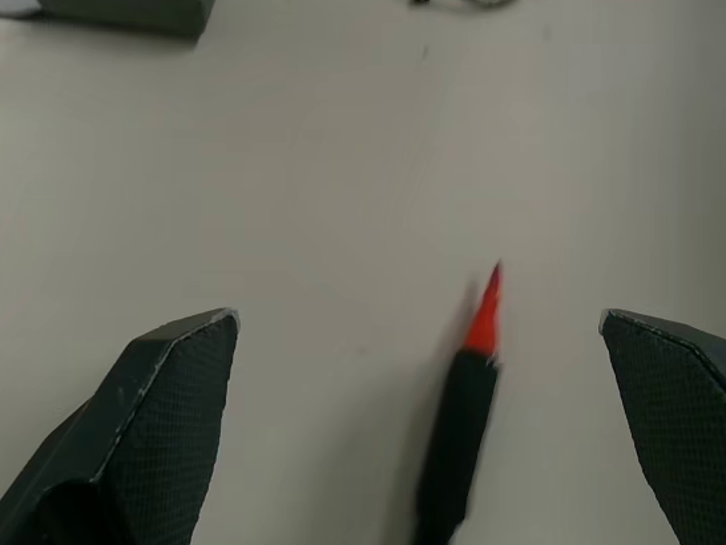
If I'm looking through this camera, how far away is the surface at <125, 441> in mm?
60 millimeters
I want to know how far the marker is from the camera. Give it in mm.
126 millimeters
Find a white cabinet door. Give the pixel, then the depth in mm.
not found
